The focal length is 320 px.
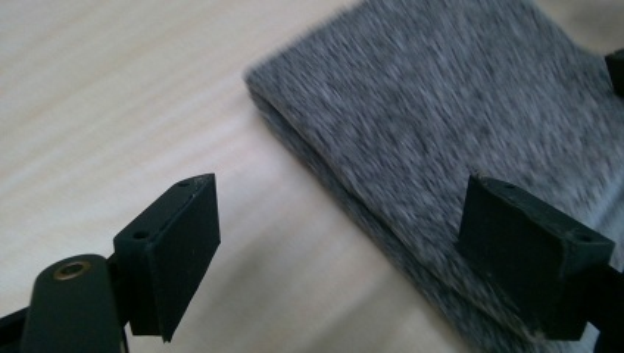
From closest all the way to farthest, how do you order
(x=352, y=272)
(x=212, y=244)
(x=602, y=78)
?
(x=212, y=244), (x=352, y=272), (x=602, y=78)

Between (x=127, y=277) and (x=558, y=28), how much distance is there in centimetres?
19.3

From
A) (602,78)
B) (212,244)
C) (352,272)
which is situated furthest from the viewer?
(602,78)

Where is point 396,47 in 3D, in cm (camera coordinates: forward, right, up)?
(13.0, 3.4, 5.3)

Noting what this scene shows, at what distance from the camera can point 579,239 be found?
63mm

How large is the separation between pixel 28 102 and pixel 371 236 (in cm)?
16.0

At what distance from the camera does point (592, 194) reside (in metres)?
0.095

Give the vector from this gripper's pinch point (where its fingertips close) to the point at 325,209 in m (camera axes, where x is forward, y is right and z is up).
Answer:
(0.012, -0.004, -0.005)

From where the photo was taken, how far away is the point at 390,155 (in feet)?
0.379

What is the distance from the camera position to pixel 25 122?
13.7 centimetres

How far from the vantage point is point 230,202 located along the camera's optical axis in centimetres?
12.5

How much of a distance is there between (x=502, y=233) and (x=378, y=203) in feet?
0.134

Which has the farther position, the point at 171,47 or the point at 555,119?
the point at 171,47

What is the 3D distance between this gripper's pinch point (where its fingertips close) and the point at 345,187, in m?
0.006

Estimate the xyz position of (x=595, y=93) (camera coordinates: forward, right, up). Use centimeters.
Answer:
(13.2, 11.8, 3.5)

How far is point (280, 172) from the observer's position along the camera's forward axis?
131mm

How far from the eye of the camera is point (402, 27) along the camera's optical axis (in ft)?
0.441

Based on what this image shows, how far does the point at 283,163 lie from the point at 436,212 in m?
0.062

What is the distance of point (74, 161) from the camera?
0.427 feet

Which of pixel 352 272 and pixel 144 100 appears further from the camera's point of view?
pixel 144 100

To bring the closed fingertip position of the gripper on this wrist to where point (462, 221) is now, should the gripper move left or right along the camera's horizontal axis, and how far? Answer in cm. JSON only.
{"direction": "right", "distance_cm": 3.3}

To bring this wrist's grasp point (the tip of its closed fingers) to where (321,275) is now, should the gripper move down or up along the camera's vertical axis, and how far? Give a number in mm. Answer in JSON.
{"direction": "down", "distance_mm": 28}

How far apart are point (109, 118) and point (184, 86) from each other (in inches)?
1.38

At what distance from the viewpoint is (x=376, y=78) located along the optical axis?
0.125 m

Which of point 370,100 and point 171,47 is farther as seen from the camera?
point 171,47

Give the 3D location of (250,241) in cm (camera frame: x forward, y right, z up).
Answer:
(11.9, -2.3, -2.4)

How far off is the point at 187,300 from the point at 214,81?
106 mm
